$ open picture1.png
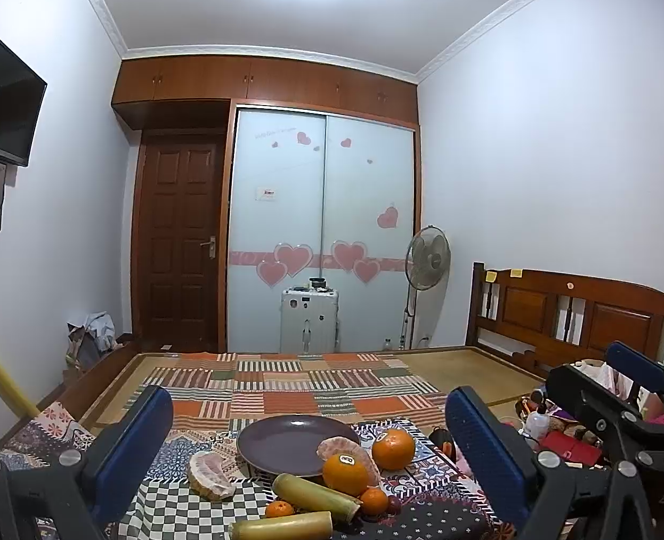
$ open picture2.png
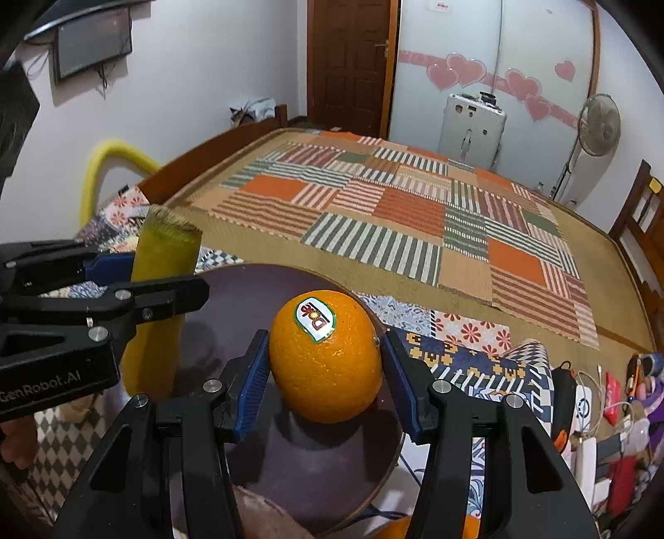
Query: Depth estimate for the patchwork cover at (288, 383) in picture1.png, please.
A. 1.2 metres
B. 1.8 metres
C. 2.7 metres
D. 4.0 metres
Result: A
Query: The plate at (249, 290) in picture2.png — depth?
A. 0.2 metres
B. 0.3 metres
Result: A
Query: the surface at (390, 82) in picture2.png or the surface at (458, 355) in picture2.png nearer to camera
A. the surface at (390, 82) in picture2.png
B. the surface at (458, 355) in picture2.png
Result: B
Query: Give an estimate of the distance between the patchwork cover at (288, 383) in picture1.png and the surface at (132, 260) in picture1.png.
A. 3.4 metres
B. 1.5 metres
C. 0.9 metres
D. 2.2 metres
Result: D
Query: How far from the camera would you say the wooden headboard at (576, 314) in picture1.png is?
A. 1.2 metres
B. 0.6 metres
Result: A
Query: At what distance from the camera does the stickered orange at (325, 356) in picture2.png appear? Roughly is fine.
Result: 0.1 metres
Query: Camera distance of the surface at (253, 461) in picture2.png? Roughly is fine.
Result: 0.1 metres
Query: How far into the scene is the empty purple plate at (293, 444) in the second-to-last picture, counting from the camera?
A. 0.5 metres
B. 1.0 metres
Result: A
